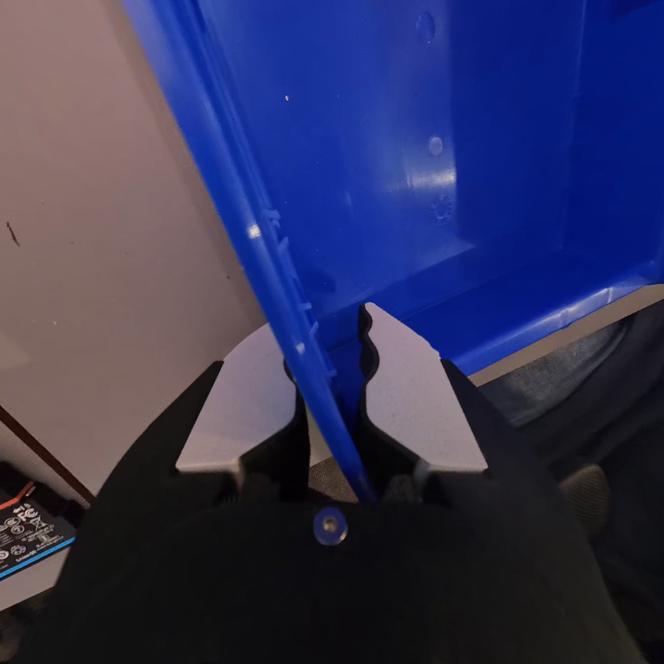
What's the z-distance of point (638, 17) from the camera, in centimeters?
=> About 12.5 centimeters
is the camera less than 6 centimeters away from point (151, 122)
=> Nope
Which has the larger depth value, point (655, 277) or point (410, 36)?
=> Point (655, 277)
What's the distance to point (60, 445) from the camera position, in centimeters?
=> About 14.0 centimeters
